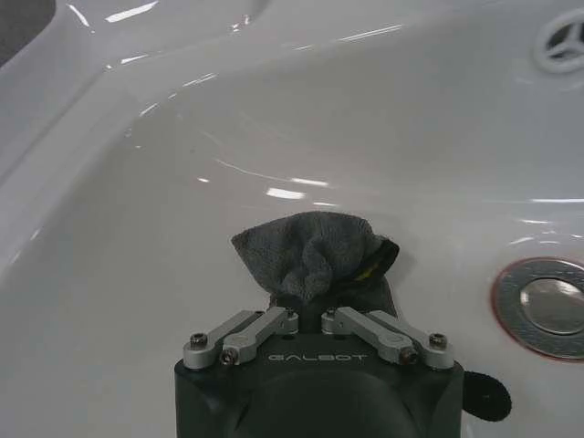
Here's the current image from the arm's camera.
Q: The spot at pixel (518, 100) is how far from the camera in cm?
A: About 19.2 centimetres.
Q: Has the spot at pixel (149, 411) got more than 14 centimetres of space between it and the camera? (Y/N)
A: Y.
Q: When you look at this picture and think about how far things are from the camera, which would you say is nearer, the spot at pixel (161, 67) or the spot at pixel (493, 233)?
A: The spot at pixel (493, 233).
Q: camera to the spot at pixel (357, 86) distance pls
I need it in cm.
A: About 22.3 centimetres.
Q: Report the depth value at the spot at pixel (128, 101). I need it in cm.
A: About 28.4 centimetres.
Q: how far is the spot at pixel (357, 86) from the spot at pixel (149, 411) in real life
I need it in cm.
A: About 25.2 centimetres.
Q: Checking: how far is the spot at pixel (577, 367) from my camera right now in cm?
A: About 18.3 centimetres.
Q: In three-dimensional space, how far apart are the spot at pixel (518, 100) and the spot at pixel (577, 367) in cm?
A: About 14.4 centimetres.
